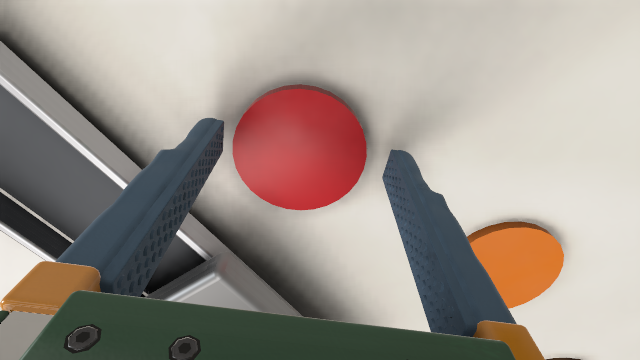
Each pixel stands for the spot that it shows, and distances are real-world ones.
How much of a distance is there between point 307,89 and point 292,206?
0.067 metres

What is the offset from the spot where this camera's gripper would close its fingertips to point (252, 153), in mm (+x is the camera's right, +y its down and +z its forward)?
(-28, 1, 6)

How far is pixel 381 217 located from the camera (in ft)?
0.682

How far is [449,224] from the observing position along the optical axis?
0.381ft

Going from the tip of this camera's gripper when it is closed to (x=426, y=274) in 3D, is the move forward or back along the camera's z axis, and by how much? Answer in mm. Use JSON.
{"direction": "back", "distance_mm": 63}

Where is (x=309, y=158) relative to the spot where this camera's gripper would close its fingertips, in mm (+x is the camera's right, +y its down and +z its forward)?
(1, 4, 7)

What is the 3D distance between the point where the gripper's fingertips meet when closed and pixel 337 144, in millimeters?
16

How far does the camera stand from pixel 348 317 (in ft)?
0.836

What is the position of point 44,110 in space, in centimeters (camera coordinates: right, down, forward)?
(-12.0, -3.0, 14.8)

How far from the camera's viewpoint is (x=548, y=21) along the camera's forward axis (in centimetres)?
15.3

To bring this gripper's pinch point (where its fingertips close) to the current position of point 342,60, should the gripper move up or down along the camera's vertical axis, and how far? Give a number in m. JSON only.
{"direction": "up", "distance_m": 0.042}

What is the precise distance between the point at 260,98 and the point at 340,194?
0.067m

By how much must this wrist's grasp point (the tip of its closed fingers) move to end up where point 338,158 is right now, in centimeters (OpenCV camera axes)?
(1.6, 0.4, 0.8)

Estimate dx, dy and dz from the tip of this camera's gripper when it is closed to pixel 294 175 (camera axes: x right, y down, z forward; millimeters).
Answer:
(-7, 12, 12)

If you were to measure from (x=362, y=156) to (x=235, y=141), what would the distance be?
0.066 meters

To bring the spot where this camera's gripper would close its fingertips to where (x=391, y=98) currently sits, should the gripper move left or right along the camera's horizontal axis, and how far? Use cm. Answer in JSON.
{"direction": "right", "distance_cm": 4.2}

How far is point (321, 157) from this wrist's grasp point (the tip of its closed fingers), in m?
0.011

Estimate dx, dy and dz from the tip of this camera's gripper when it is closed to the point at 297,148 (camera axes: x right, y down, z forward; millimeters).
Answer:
(-5, -1, 5)

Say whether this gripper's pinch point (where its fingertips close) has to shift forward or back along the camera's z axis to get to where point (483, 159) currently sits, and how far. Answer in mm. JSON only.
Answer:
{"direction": "forward", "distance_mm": 21}

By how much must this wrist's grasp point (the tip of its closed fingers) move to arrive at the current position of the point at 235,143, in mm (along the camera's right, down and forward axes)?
(-37, -4, 6)
